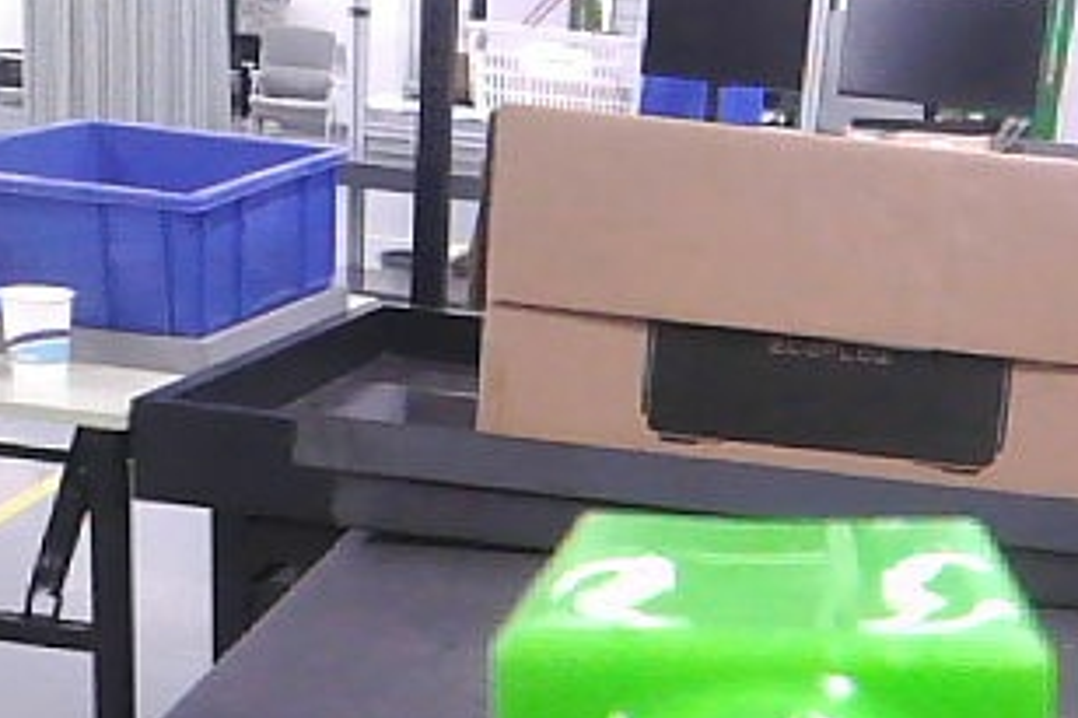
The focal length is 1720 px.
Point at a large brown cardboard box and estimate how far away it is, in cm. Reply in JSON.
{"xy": [740, 295], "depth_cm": 109.7}
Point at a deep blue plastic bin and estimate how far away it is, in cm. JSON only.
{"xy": [180, 229], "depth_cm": 163.3}
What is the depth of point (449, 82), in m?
2.050
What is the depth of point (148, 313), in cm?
165.7
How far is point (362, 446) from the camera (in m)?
1.105
